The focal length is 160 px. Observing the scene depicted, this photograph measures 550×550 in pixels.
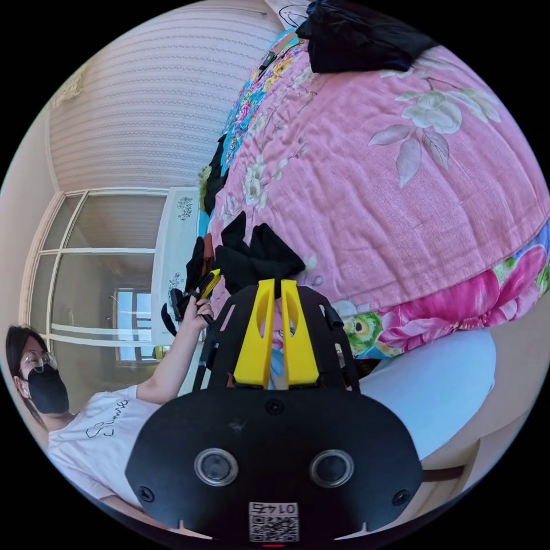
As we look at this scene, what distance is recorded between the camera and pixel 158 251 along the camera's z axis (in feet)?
5.89

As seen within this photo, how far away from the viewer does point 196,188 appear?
2.30 meters

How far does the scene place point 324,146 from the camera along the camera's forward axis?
248 millimetres

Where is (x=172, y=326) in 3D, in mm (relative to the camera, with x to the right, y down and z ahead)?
(-901, 410, 1203)

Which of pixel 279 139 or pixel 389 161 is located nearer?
pixel 389 161

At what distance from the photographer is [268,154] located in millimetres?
463

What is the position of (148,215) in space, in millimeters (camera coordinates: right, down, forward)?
(-2071, -1055, 2004)

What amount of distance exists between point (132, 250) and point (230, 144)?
187.5 centimetres

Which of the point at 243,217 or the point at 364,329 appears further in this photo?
the point at 243,217

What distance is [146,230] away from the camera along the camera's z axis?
6.404 ft

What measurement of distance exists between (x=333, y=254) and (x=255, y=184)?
1.557 feet

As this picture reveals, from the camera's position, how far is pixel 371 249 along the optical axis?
20.4cm

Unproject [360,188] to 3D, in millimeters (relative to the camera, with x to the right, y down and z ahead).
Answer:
(131, -140, 202)

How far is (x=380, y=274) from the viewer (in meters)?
0.20

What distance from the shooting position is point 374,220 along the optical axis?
191 millimetres

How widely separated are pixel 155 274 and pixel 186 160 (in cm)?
176.0

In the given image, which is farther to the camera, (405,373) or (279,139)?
(279,139)

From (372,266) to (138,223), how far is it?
3.01 meters

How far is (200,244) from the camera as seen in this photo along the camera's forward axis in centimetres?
119.8

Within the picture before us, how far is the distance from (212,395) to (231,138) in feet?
5.53

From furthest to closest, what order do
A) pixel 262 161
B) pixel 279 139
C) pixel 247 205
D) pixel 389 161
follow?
pixel 247 205 → pixel 262 161 → pixel 279 139 → pixel 389 161

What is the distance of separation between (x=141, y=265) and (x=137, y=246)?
300mm

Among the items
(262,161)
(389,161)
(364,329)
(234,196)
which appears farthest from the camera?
(234,196)
